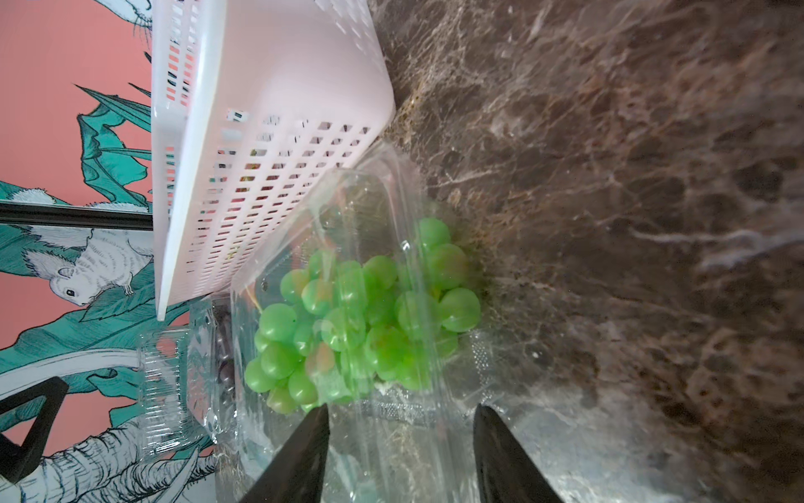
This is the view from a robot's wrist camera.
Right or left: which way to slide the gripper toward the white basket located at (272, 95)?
Left!
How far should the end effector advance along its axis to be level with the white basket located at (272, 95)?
About 6.2 centimeters.
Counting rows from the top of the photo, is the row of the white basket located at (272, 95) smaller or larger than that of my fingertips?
The row number is smaller for the white basket located at (272, 95).
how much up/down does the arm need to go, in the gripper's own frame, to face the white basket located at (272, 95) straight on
Nudge it 9.2 centimeters up.
